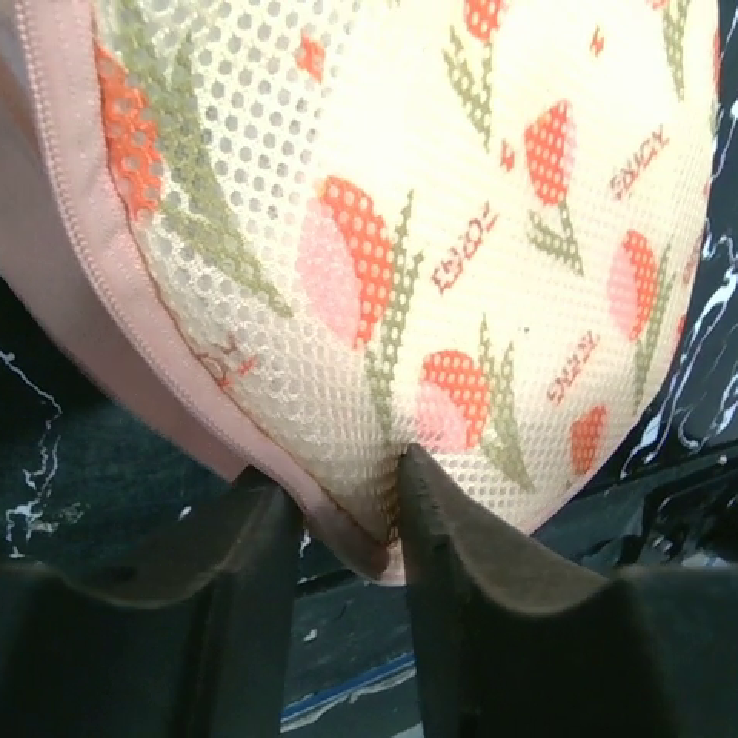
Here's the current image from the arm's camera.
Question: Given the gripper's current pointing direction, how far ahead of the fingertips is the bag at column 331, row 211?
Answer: Roughly 12mm

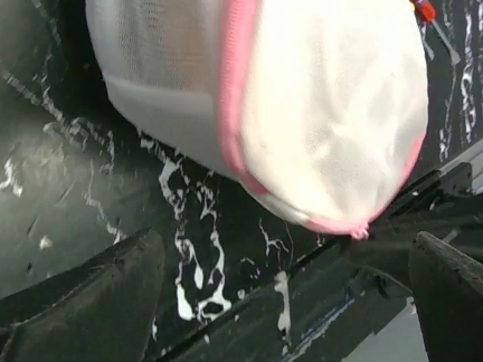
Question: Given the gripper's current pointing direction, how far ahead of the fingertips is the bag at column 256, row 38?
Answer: Roughly 56mm

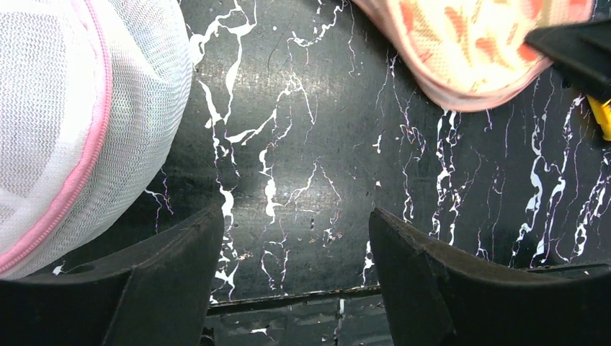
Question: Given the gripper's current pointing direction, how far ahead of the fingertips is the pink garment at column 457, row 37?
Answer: Roughly 159mm

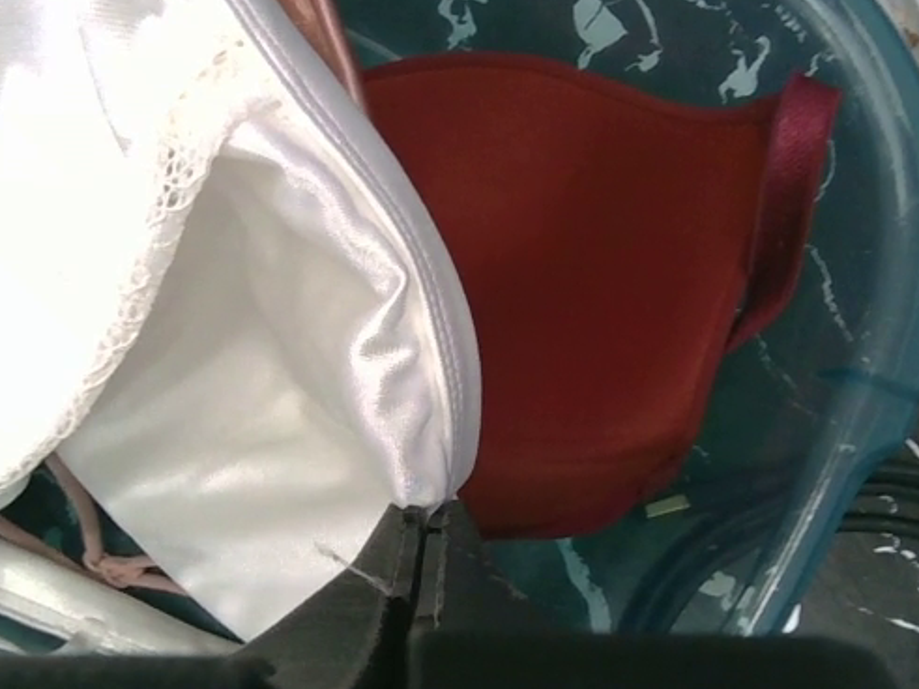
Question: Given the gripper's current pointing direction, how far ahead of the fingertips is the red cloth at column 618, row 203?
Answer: Roughly 91mm

